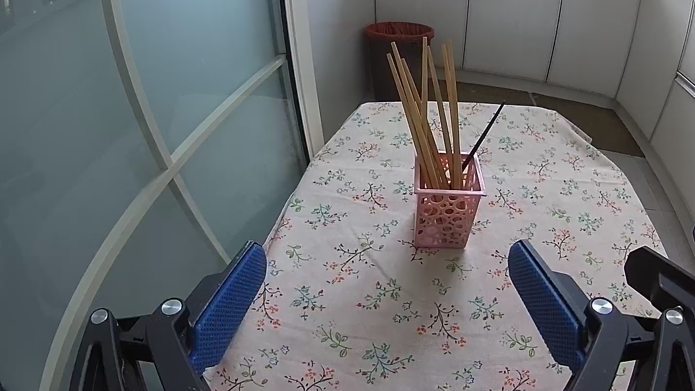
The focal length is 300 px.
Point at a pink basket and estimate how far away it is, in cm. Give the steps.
Pixel: (443, 213)
Edge pixels: (416, 200), (479, 201)
Size in pixels = √((479 − 416)² + (201 − 200)²) = 63 px
Real size ≈ 6.9 cm
Distance from the camera = focal length × real size / size in pixels = 300 × 6.9 / 63 = 32.9 cm
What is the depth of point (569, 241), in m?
0.36
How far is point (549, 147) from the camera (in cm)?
53.8
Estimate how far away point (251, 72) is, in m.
0.35
